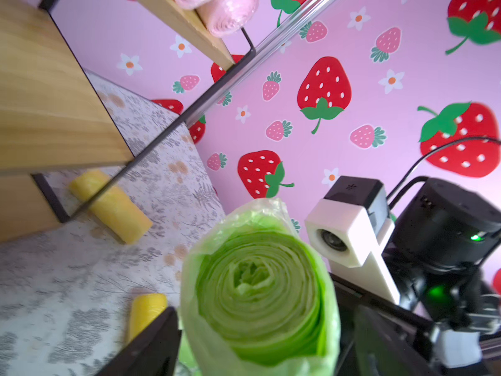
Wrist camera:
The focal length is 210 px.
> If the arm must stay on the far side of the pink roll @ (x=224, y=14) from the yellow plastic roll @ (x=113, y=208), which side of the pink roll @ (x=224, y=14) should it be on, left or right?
right
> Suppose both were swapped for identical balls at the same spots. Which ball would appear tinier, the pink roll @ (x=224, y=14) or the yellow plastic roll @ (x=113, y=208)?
the yellow plastic roll
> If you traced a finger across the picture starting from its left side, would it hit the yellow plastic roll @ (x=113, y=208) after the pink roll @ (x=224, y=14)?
no
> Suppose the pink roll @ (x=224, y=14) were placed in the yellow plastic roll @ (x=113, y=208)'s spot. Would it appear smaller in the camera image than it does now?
yes
